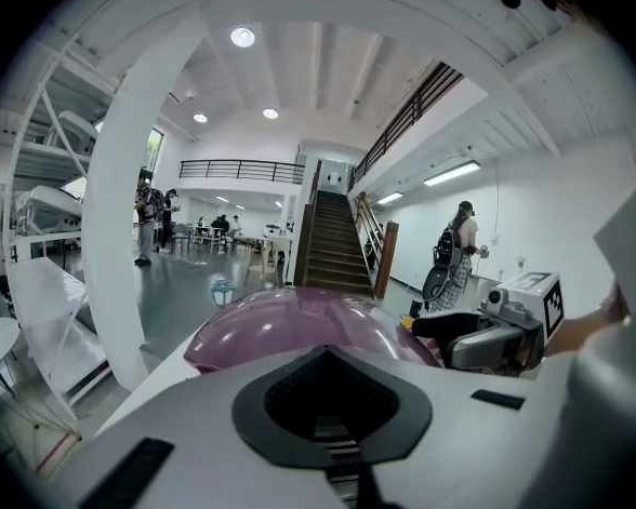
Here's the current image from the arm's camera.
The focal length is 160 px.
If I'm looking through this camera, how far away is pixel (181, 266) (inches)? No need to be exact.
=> 108 in
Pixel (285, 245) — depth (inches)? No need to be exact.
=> 99 in
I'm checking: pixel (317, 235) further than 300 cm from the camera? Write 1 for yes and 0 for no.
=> 1
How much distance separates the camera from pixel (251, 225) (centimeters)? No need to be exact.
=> 760 cm
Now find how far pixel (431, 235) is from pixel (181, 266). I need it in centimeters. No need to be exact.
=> 526 cm
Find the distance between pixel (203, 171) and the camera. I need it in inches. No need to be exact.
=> 225 in
